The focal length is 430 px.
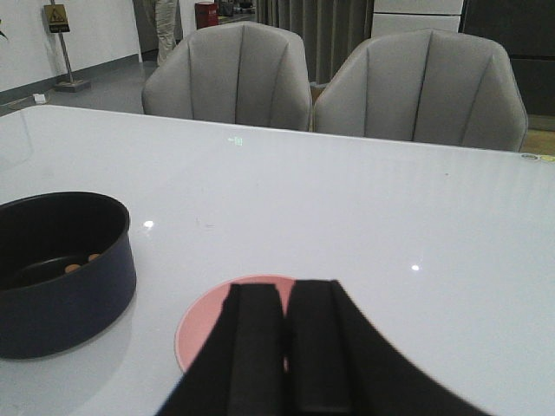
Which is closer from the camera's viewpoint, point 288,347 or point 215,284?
point 288,347

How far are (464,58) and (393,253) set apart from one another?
0.704 metres

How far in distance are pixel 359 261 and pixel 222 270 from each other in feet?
0.536

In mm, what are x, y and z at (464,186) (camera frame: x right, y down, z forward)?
(299, -18, 677)

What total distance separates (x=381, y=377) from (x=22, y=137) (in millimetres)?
993

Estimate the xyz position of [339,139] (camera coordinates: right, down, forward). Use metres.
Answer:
(0.130, -0.117, 0.861)

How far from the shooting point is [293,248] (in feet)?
1.761

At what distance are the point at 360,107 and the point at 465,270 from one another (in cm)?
68.5

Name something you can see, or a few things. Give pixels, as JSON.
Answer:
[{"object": "pink bowl", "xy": [209, 325]}]

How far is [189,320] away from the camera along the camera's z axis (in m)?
0.353

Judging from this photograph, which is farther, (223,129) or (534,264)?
(223,129)

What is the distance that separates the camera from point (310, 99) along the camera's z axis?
1086mm

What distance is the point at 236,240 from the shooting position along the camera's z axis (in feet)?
1.813

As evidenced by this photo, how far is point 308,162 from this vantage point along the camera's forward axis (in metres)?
0.770

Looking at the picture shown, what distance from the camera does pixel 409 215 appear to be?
603 millimetres

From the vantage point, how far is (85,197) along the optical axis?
0.491 m

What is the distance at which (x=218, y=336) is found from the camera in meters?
0.093

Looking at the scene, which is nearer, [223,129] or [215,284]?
[215,284]
